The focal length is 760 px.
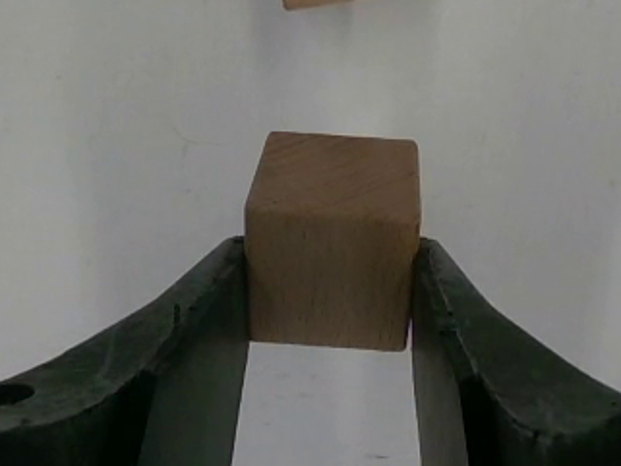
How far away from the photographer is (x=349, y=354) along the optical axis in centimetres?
33.3

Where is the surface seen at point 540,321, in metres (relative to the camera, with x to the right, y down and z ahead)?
(0.099, 0.038, 0.327)

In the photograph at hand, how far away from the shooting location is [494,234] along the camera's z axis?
0.999 feet

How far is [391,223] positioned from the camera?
13.6 cm

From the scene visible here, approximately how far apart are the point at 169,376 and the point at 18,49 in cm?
20.8

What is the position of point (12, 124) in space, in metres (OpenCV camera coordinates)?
(-0.106, -0.039, 0.276)

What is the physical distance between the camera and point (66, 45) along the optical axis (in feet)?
0.859

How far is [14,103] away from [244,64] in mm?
83

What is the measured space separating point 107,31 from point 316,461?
0.215 meters

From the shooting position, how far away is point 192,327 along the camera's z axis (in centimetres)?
10.0

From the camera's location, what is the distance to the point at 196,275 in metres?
0.124

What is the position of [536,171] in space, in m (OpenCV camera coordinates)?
(0.088, -0.024, 0.290)

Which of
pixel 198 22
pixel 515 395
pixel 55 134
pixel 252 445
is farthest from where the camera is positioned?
pixel 252 445

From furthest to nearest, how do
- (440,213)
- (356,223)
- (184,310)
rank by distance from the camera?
(440,213) > (356,223) > (184,310)

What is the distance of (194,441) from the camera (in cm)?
10.3

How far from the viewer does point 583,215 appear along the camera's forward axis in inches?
11.84

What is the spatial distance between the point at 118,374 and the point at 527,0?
0.721 ft

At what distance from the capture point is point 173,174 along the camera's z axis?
0.288 m

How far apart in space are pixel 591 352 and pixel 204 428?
0.880 ft

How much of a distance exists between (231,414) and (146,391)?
0.050 m

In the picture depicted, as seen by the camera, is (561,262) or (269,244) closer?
(269,244)

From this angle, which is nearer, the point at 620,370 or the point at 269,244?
the point at 269,244

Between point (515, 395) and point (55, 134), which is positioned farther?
point (55, 134)
